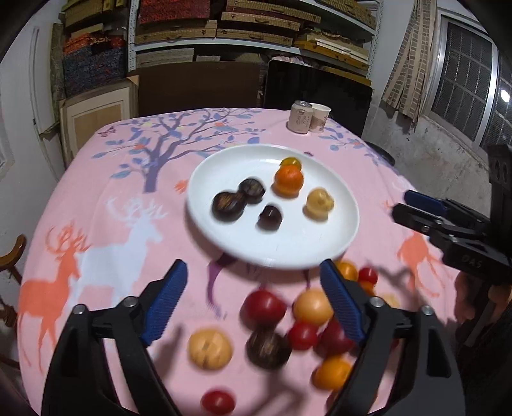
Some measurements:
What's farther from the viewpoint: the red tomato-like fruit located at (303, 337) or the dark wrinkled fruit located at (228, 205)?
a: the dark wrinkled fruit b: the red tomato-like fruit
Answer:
a: the dark wrinkled fruit
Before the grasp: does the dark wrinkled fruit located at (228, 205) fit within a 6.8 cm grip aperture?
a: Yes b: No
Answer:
a: Yes
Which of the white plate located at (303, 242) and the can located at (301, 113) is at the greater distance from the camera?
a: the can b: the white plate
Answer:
a: the can
